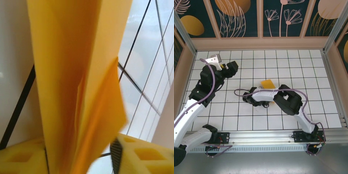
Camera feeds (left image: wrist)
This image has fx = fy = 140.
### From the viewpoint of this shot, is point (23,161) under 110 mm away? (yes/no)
Yes

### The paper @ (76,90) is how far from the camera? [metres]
That's 0.082 m.

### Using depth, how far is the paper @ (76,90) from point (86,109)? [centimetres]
Roughly 1.3 cm in a straight line.

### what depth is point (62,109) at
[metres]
Looks like 0.077 m.

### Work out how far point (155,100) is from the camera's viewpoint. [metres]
Approximately 0.347 m.

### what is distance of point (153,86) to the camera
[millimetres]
It's about 286 mm away.

